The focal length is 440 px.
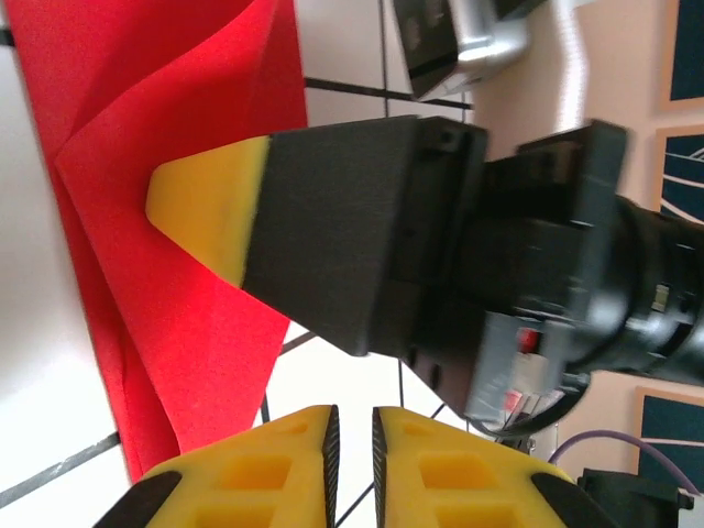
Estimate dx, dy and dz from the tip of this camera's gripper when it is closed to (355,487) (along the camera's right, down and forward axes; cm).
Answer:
(0.2, 7.8, 12.6)

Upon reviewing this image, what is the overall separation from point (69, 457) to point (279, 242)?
0.256ft

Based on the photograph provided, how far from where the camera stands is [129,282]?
11.7 centimetres

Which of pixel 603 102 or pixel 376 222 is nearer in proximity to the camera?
pixel 376 222

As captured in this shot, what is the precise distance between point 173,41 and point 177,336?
0.09 m

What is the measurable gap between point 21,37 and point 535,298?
12.3 centimetres

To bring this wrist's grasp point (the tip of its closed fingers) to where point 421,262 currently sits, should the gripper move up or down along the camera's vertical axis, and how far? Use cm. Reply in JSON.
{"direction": "up", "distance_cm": 3.5}

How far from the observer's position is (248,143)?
97 mm

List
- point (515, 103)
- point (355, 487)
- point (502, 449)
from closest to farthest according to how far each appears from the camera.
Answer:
point (502, 449) → point (515, 103) → point (355, 487)

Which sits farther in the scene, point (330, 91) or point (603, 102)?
point (603, 102)

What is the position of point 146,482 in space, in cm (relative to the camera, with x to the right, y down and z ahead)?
(-2.9, 3.1, 6.2)

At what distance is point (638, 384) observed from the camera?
0.60 meters

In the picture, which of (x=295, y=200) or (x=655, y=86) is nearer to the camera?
(x=295, y=200)

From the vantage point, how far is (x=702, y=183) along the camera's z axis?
1.690 ft

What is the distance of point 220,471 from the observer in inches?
2.60

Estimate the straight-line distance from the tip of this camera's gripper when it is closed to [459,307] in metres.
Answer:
0.04

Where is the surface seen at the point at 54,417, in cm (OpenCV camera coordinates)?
(-7.3, 3.7, 10.6)

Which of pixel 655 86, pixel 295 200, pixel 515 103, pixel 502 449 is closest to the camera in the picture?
pixel 502 449

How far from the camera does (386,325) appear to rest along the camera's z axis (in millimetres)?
110

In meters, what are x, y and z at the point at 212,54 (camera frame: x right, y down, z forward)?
(-0.042, -0.065, 0.132)

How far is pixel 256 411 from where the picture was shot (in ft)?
0.52

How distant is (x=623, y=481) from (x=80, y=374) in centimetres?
40.3

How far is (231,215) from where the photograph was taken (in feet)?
0.32

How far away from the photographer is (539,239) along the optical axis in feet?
0.29

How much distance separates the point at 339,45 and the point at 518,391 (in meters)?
0.15

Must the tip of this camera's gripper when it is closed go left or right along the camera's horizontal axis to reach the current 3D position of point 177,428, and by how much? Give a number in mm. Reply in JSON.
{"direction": "left", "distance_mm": 54}

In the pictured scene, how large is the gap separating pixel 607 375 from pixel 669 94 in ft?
1.25
